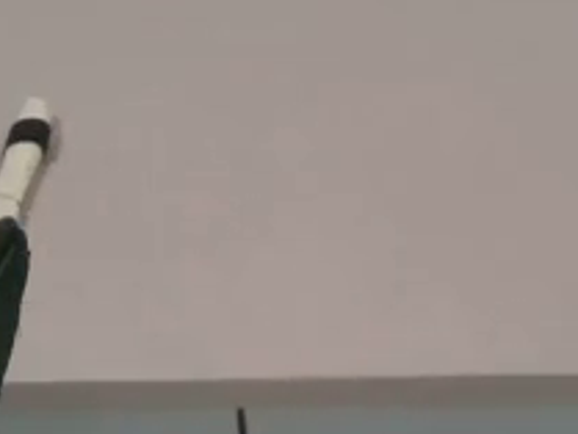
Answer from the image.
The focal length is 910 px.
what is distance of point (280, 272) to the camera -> Approximately 0.402 metres.
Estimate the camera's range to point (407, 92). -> That's 0.526 metres.
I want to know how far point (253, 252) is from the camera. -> Somewhere near 0.414 metres.
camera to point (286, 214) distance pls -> Point (286, 214) sits about 0.436 metres away.
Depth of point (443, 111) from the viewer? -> It's roughly 0.508 metres from the lens.
